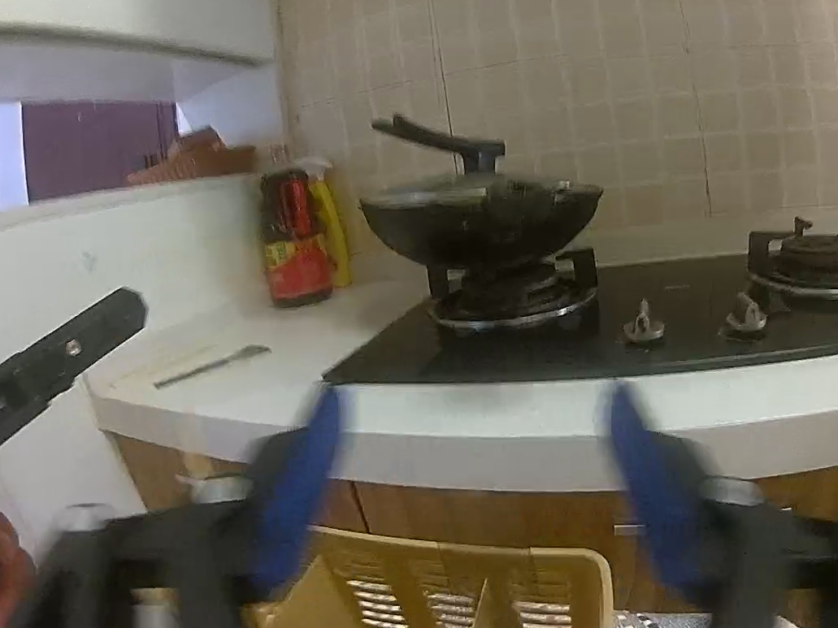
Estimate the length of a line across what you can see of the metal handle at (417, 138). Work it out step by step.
Physical size ≈ 16.3 cm
Edge pixels: (372, 127), (497, 160)
Apparent size = √((497 − 372)² + (160 − 127)²) = 129 px
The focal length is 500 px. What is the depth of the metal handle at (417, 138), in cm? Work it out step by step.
Distance from the camera = focal length × physical size / apparent size = 500 × 16.3 / 129 = 63.2 cm
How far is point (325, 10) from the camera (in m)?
0.913
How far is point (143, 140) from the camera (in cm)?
111.3
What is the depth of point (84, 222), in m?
0.512
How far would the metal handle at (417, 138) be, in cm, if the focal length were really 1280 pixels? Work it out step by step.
Distance from the camera = focal length × physical size / apparent size = 1280 × 16.3 / 129 = 161.7 cm
